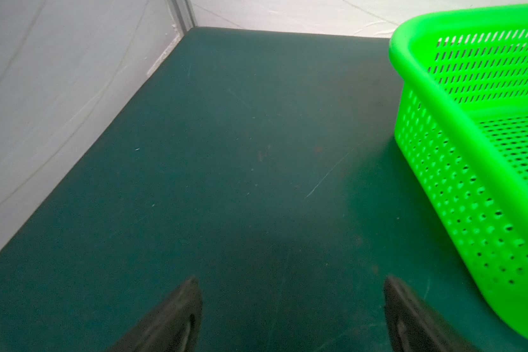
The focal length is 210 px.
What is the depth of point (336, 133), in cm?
24.1
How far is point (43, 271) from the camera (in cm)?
16.4
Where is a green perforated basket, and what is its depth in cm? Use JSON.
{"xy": [498, 130], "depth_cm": 23.4}
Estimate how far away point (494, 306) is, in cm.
14.1
